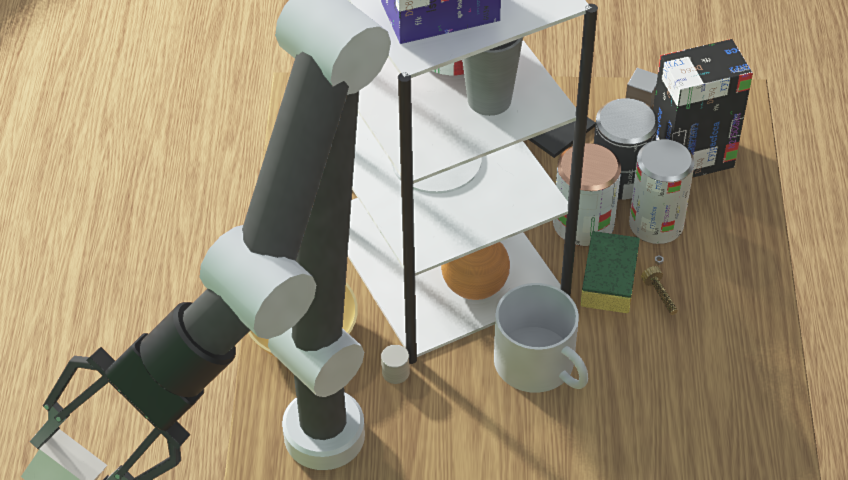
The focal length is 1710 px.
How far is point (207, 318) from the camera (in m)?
1.445
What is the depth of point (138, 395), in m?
1.494
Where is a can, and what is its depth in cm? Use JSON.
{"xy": [592, 192], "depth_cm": 197.2}
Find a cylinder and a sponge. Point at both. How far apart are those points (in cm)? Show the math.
Cylinder: at (395, 364), depth ≈ 190.7 cm
Sponge: at (610, 272), depth ≈ 198.2 cm
Difference across the image ≈ 26.8 cm
Depth difference = 198.2 − 190.7 = 7.5 cm
Straight-line distance = √(difference across the image² + depth difference²) = √(26.8² + 7.5²) = 27.8 cm
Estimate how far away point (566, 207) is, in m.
1.889
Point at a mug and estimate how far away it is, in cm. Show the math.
Position in the image: (537, 327)
Edges: (533, 283), (543, 391)
Apparent size = √((543 − 533)² + (391 − 283)²) = 108 px
Physical size ≈ 12.2 cm
Depth = focal length × physical size ÷ apparent size = 1710 × 12.2 ÷ 108 = 193.2 cm
